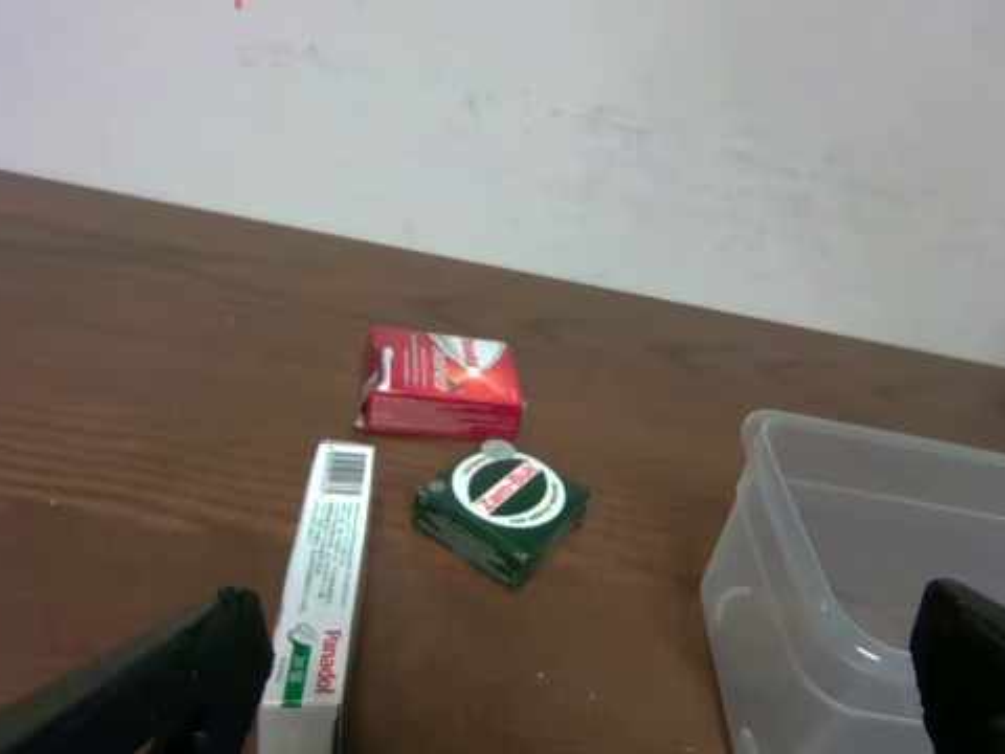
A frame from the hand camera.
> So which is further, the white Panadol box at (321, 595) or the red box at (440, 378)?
red box
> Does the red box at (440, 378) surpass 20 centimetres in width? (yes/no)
No.
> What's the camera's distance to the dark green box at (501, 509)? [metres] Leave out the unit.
0.319
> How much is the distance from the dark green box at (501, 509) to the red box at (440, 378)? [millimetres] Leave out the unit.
101
